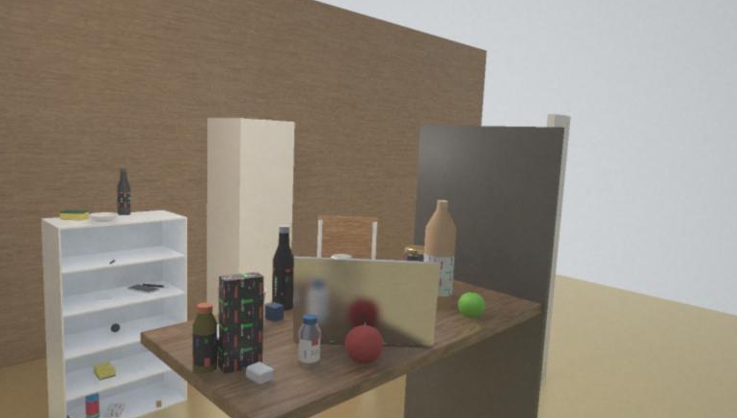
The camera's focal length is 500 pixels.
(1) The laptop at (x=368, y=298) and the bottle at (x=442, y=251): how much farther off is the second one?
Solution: 28 centimetres.
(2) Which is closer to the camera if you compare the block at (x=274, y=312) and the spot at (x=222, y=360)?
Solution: The spot at (x=222, y=360).
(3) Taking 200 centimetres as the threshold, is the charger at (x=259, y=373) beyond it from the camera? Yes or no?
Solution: No.
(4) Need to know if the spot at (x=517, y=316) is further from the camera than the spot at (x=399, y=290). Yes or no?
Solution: Yes.
